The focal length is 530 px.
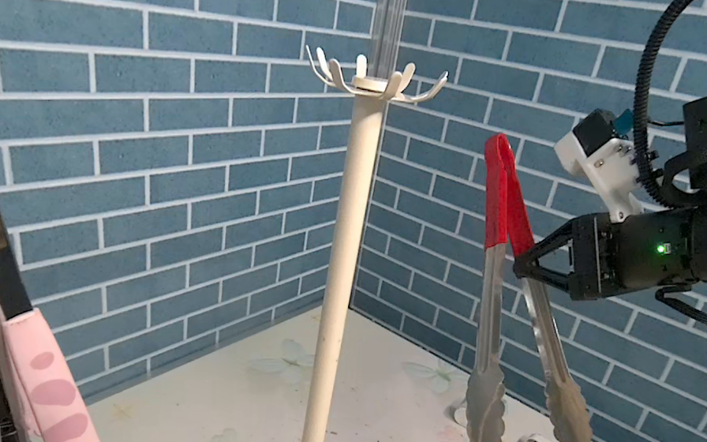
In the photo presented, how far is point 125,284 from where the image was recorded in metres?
0.653

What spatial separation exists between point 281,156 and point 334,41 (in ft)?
0.586

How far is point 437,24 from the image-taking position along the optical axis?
87.3cm

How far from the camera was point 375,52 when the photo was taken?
914 millimetres

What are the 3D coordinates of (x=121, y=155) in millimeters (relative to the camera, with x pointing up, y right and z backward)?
(66, -266, -602)

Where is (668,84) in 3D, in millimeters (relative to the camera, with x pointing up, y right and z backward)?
(147, 381, -703)

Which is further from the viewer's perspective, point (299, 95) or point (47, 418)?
point (299, 95)

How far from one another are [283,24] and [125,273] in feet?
1.221

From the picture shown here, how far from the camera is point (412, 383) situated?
765 mm

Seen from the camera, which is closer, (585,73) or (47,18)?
(47,18)

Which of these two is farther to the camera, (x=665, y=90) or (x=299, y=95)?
(x=299, y=95)

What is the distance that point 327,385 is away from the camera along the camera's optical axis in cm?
38.7

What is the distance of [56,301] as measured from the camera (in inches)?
22.92

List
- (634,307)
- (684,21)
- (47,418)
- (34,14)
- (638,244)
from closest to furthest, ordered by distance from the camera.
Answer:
(47,418), (638,244), (34,14), (684,21), (634,307)

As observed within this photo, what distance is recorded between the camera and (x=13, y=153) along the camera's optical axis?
0.509 m

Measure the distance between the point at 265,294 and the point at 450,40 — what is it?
1.546 feet

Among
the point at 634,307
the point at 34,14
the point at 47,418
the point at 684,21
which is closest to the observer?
the point at 47,418

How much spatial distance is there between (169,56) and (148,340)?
34.7 centimetres

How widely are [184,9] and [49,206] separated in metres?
0.252

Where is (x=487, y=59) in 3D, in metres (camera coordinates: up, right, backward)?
(0.212, 0.192, -0.834)

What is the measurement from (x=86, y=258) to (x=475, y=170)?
57.8cm

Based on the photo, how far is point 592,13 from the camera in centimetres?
74.4

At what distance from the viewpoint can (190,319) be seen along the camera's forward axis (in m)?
0.759
